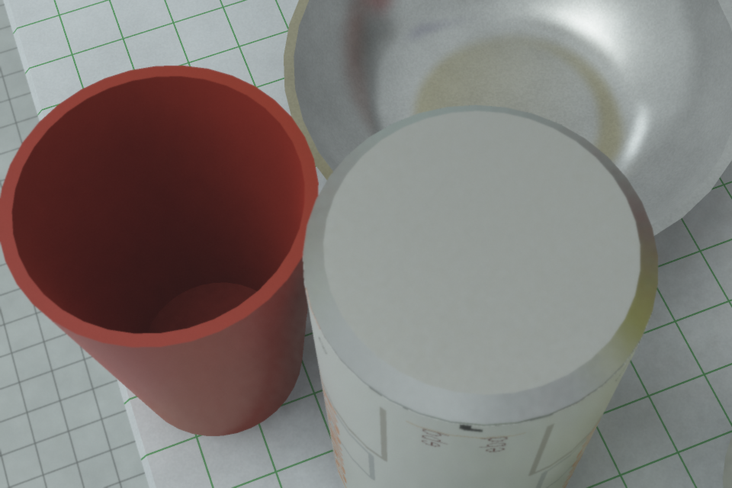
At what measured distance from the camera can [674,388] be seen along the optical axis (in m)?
0.326

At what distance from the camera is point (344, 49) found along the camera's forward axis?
0.360 meters

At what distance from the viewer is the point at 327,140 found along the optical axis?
1.106ft

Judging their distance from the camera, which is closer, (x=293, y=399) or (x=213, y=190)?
(x=213, y=190)

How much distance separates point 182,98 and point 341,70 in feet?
0.317

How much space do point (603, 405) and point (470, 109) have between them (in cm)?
6.3

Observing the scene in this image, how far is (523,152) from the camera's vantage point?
0.220m

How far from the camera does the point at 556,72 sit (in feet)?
1.213

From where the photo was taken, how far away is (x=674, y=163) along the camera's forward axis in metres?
0.338

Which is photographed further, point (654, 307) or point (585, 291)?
point (654, 307)

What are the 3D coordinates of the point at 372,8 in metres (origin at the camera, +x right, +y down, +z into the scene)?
(0.002, -0.075, 0.367)

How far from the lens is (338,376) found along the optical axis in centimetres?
21.8

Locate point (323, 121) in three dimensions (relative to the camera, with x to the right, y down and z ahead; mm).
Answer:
(-13, -36, 342)

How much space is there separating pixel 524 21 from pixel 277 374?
154 millimetres

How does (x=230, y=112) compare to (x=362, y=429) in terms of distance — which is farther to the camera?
(x=230, y=112)

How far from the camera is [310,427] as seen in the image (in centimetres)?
32.3

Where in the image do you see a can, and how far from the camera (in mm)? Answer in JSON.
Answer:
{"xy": [473, 299], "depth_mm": 206}

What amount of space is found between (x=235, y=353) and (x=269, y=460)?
2.93 inches
